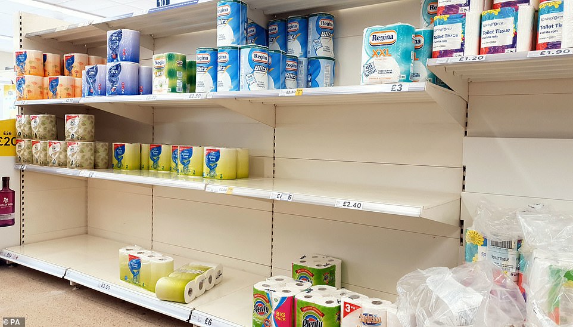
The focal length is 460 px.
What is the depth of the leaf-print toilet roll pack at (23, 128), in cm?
336.3
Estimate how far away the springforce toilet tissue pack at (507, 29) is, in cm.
152.1
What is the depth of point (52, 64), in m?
3.328
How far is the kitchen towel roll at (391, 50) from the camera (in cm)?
172.5
